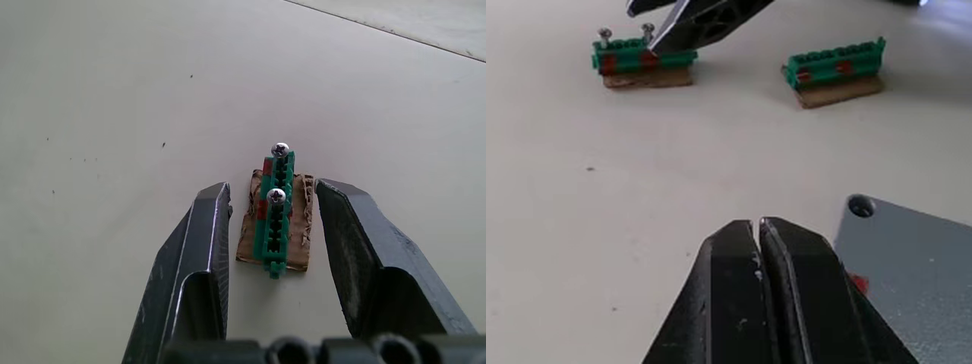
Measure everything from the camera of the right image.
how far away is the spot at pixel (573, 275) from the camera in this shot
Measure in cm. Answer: 21.4 centimeters
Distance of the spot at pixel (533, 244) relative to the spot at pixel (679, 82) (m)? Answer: 0.106 meters
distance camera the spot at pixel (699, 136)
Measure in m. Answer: 0.265 meters
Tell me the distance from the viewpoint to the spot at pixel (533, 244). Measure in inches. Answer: 8.7 inches
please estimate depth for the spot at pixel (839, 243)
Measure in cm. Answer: 16.2 centimeters
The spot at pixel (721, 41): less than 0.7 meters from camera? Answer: Yes
